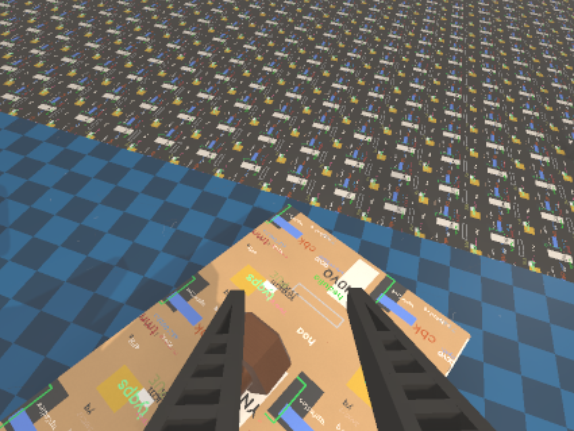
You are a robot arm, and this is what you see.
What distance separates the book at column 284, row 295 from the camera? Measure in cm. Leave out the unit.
22
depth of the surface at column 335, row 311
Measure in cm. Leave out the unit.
22
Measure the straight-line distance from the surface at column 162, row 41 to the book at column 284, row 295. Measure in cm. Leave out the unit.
214
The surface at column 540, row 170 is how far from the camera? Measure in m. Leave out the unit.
1.58
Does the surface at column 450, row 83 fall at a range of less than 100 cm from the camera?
no
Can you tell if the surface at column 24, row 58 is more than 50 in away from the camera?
yes
